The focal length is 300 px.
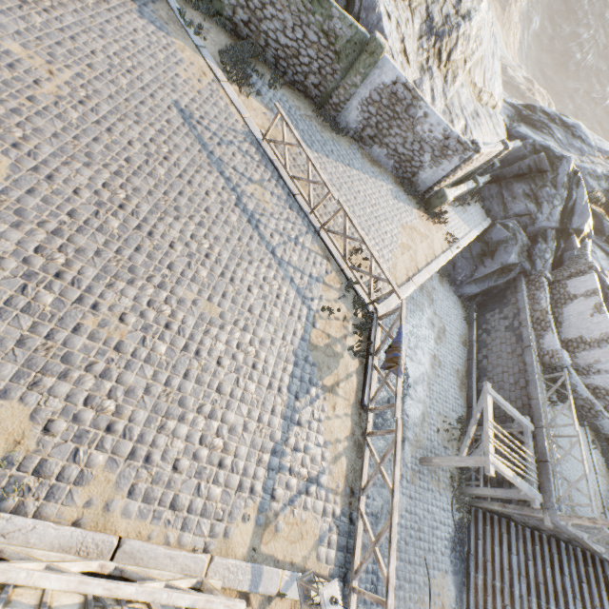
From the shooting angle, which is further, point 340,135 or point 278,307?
point 340,135

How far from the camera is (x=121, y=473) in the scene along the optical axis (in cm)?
482

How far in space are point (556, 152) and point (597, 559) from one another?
2202 centimetres

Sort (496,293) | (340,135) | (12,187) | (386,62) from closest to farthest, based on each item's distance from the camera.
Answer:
(12,187) → (386,62) → (340,135) → (496,293)

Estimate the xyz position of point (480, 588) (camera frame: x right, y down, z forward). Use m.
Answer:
(6.68, 10.81, 11.59)

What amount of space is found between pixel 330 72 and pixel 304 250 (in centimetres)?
813

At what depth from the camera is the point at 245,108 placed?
402 inches

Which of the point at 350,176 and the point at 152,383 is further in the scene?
the point at 350,176

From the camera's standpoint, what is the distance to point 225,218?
801 centimetres

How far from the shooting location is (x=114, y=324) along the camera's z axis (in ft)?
18.3

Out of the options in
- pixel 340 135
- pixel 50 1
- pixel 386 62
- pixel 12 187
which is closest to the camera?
pixel 12 187

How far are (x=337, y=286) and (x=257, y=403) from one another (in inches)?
174

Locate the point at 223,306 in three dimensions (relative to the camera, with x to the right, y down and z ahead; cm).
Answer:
(-186, 5, 695)

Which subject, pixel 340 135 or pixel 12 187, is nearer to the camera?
pixel 12 187

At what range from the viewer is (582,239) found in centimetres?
2047

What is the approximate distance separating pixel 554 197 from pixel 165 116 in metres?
22.3

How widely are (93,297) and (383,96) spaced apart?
12.8 metres

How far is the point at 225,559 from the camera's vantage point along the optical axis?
5082 mm

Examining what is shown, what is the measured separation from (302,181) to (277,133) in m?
2.02

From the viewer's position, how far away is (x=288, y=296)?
8.16 metres

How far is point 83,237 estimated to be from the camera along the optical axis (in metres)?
5.88

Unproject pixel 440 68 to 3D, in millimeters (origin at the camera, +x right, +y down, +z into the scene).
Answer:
(7480, -13044, 16797)

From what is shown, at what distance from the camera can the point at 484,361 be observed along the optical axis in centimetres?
1756
